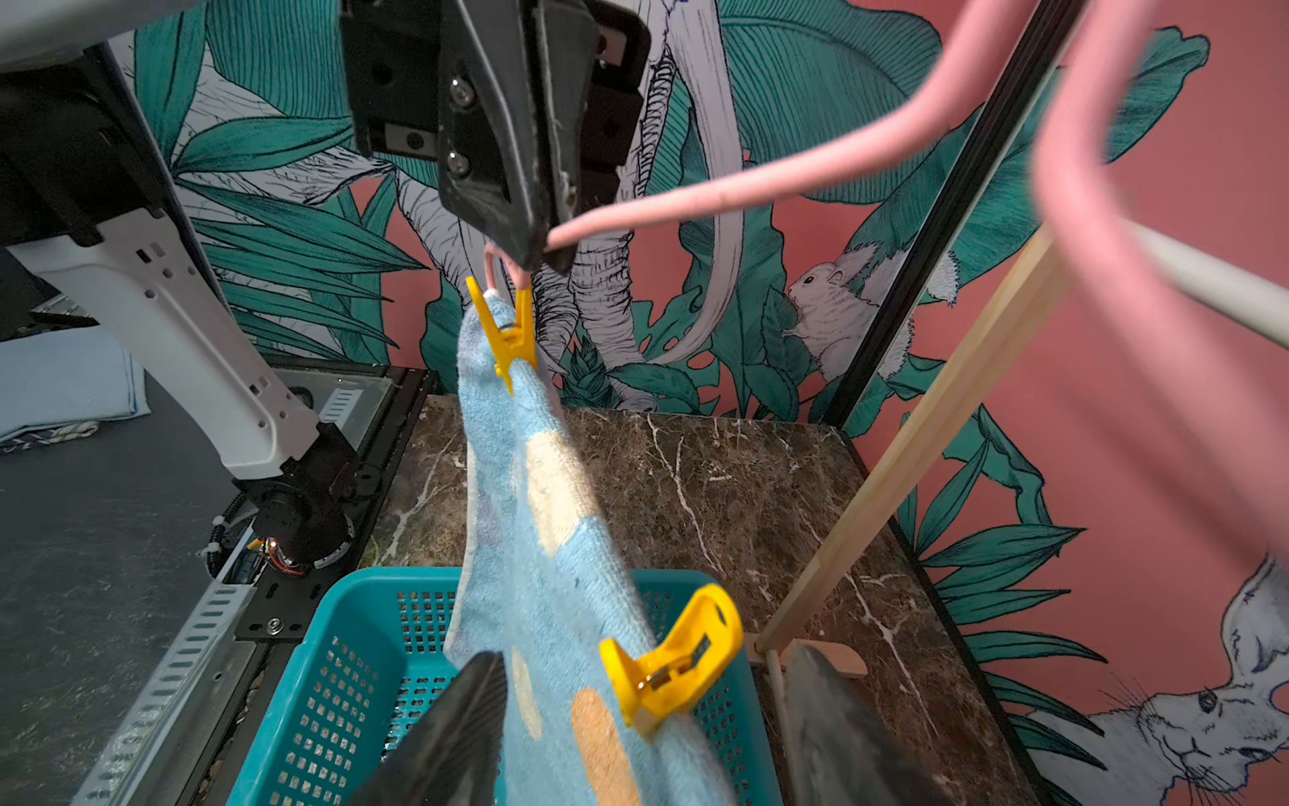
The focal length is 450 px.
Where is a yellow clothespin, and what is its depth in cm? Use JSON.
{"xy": [512, 342], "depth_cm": 19.5}
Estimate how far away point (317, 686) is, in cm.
33.9
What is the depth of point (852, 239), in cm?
65.2
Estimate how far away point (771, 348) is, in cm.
75.8
